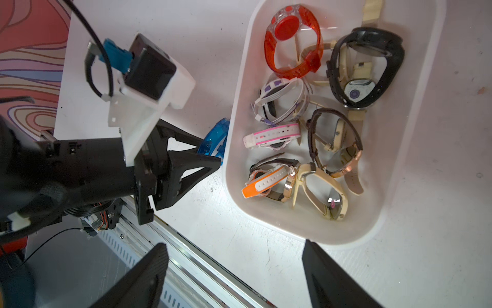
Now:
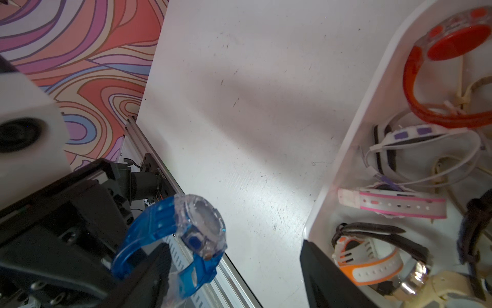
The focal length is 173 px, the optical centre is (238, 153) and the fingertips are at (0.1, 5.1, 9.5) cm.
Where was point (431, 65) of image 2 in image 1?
[281, 44]
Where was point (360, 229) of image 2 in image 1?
[262, 162]
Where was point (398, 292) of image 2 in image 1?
[285, 191]
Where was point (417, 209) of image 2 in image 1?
[283, 132]
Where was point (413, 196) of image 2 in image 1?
[281, 126]
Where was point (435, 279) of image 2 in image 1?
[297, 172]
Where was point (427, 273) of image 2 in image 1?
[295, 172]
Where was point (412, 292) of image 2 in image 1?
[290, 187]
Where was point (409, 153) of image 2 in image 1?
[281, 104]
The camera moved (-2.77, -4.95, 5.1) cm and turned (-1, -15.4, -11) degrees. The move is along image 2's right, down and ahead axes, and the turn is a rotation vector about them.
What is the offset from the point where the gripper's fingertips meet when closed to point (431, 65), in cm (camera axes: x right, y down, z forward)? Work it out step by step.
In image 1: (281, 44)
Lens distortion: small
With the camera's turn undone = (281, 44) rotated by (1, 15.4, 11) degrees = (361, 41)
Disparity in x = 361 - 431 = -70 px
Pixels from centre = 361 - 238 = 123 px
Depth = (focal length * move right - pixels from centre * move ahead) / disparity = (173 * (-2.77) - 123 * 5.1) / (-70) = (-479.21 - 627.3) / (-70) = -1106.51 / (-70) = 15.8 cm
Right of the camera ≈ 17.8 cm
Down from the camera ≈ -7.6 cm
From the fingertips = (right, down, depth) - fingertips = (17.8, -7.6, 15.8) - (0.1, 5.1, 9.5) = (17.7, -12.7, 6.3) cm
Between the fingers? no
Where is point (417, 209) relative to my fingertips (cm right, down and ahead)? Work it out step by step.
In image 1: (283, 132)
Lens distortion: small
With the camera's turn undone = (283, 132) rotated by (1, 15.4, 11) degrees = (342, 141)
Disparity in x = 342 - 417 = -75 px
Pixels from centre = 342 - 238 = 104 px
Depth = (focal length * move right - pixels from centre * move ahead) / disparity = (173 * (-2.77) - 104 * 5.1) / (-75) = (-479.21 - 530.4) / (-75) = -1009.61 / (-75) = 13.5 cm
Right of the camera ≈ 14.1 cm
Down from the camera ≈ 4.1 cm
From the fingertips = (right, down, depth) - fingertips = (14.1, 4.1, 13.5) - (0.1, 5.1, 9.5) = (14.0, -1.0, 4.0) cm
Between the fingers? no
